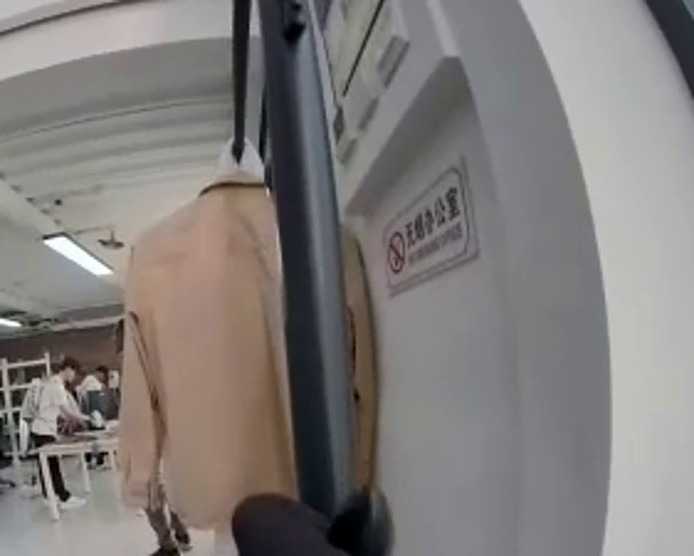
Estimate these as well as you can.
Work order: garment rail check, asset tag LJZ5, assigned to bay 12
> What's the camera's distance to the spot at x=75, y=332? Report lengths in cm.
412.2 cm
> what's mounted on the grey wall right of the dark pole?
a no-smoking sign
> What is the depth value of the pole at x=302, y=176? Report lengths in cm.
15.2 cm
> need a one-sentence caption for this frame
A tan jacket hangs beside a dark pole in a workspace with people at a table in the background.
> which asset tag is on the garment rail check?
LJZ5
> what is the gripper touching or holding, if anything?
looks like the dark pole
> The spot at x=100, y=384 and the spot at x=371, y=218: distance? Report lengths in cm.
458.0 cm
